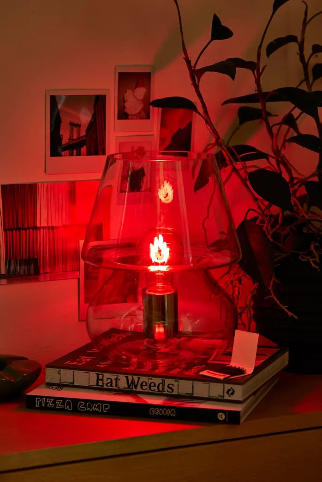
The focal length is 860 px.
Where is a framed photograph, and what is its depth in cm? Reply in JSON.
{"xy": [76, 130], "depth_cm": 117.2}
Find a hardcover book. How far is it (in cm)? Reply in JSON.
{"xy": [142, 405], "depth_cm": 95.3}
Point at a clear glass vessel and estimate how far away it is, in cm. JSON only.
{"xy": [161, 259], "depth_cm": 101.1}
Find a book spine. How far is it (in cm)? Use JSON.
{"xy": [131, 409], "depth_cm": 95.4}
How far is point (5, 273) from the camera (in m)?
1.16
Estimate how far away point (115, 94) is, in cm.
118.3
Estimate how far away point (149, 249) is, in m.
1.02
